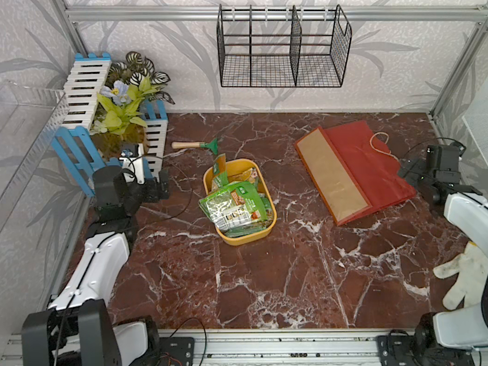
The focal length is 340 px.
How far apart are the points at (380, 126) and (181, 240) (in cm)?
76.4
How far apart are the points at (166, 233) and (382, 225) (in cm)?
60.1
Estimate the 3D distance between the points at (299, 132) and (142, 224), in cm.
58.2
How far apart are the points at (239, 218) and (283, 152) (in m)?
0.31
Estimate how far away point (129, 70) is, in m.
0.95
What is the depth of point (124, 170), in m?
0.79
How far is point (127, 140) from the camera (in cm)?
104.9
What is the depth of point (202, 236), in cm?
93.6
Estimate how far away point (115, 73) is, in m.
1.01
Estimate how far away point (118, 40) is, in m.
1.05
